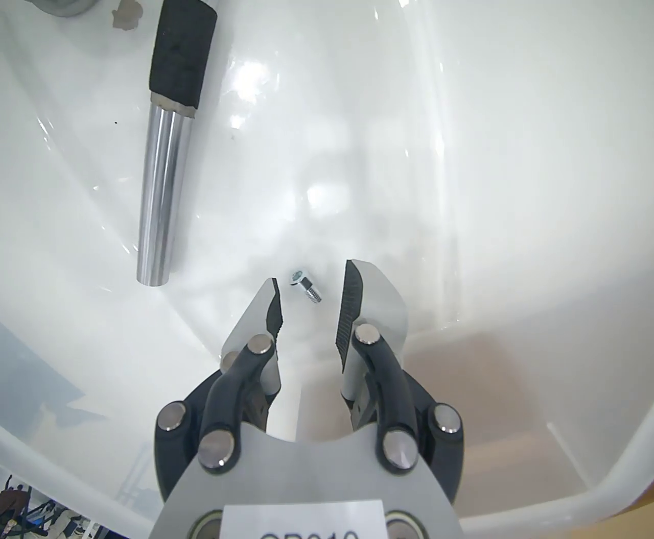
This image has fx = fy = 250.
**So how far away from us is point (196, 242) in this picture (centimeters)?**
Around 13.8 centimeters

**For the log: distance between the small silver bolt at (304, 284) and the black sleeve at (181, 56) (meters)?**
Around 0.117 meters

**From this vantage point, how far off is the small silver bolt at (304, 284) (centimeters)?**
Around 14.7 centimeters

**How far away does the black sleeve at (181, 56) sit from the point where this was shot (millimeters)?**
Around 87 millimeters

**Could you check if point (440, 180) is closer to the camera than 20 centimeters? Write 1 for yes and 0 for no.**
1

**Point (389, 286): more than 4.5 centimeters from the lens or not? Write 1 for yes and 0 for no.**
1

